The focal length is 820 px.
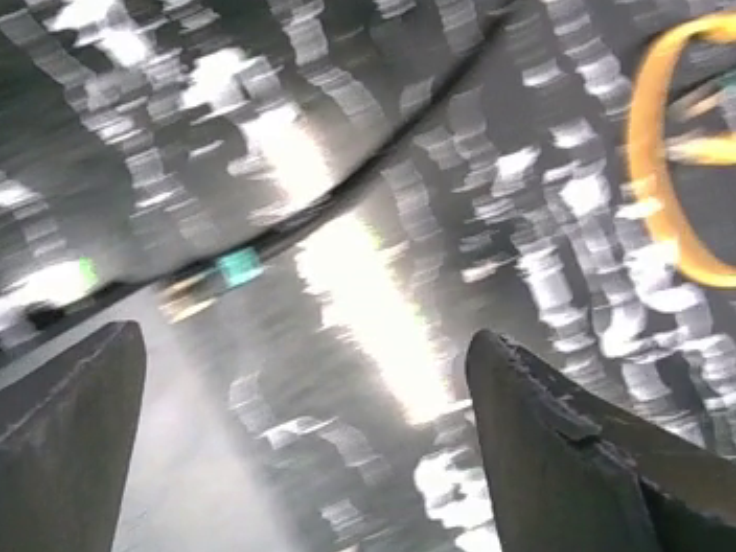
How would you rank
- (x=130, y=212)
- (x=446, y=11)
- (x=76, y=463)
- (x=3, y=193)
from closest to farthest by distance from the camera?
(x=76, y=463), (x=3, y=193), (x=130, y=212), (x=446, y=11)

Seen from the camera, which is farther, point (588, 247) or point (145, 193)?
point (588, 247)

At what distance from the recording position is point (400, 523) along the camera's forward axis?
35.0 centimetres

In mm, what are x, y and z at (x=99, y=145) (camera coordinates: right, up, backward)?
(-94, 46, -278)

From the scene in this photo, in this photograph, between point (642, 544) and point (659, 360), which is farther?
point (659, 360)

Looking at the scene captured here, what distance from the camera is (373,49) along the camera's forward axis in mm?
345

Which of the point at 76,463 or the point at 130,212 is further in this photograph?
the point at 130,212

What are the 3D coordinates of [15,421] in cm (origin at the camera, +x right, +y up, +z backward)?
(-4.2, -1.7, -9.6)

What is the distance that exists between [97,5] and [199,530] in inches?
7.50

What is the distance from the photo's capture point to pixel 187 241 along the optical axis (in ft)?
0.971

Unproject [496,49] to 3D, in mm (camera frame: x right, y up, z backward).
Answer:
(60, 107, -385)

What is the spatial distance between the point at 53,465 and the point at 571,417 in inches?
2.59

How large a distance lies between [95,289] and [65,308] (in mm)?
12

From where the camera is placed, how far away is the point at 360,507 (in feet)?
1.110

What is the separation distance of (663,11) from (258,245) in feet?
0.937

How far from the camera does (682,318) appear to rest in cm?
46.1

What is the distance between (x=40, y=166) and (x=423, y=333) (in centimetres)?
17.3

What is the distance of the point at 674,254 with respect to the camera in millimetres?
458

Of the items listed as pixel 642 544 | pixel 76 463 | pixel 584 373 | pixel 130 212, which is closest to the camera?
pixel 642 544

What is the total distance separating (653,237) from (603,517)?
384 millimetres

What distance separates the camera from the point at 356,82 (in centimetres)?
34.0

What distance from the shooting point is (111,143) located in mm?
280

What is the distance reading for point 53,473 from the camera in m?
0.101
